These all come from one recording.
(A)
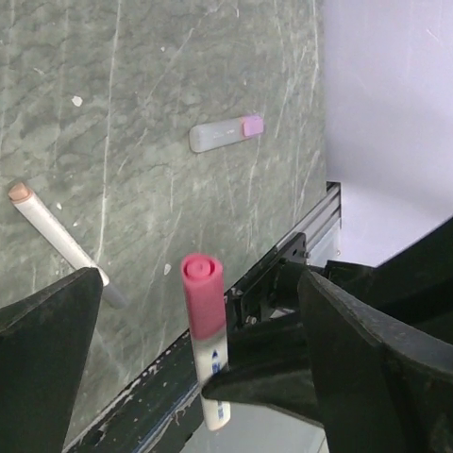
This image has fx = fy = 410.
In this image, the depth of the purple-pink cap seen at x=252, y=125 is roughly 16.4 in.
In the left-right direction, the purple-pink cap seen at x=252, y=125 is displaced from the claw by 1.6 in right.
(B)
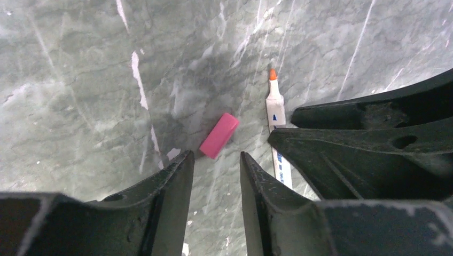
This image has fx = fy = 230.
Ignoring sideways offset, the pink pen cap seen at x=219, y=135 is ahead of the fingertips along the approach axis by 0.4 in.
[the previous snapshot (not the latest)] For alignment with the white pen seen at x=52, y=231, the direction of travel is left.
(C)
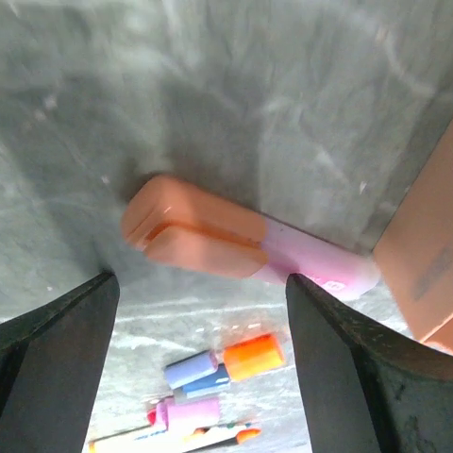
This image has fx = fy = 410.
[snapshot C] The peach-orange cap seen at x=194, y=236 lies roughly 1.4 in from the fingertips.
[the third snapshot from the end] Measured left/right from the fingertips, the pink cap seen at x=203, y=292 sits 0.1 in right.
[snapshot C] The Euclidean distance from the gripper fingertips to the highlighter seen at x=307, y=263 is 1.7 in.
